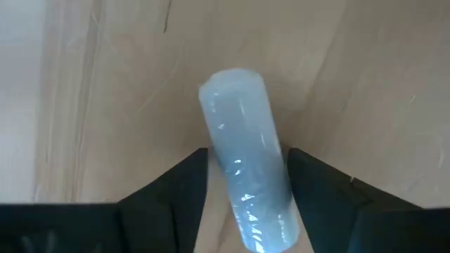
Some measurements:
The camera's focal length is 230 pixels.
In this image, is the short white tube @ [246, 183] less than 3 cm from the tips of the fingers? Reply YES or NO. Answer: YES.
